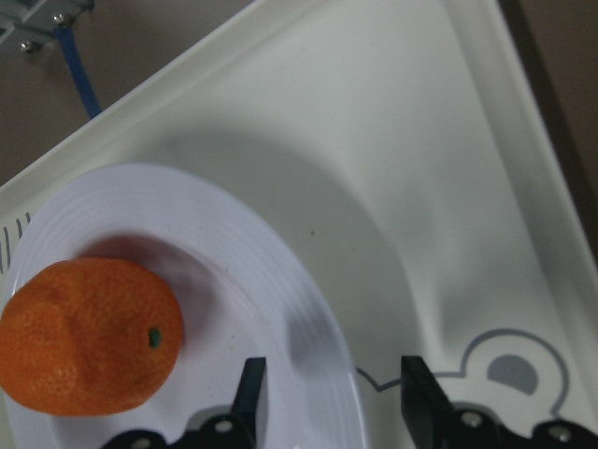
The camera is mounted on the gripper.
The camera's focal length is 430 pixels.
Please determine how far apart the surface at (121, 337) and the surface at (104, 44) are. Just about 16.3cm.
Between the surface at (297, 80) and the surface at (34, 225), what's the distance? Straight line: 16.4cm.
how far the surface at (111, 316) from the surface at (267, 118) It's about 10.9cm.
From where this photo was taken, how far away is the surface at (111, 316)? Depth: 18.2cm.
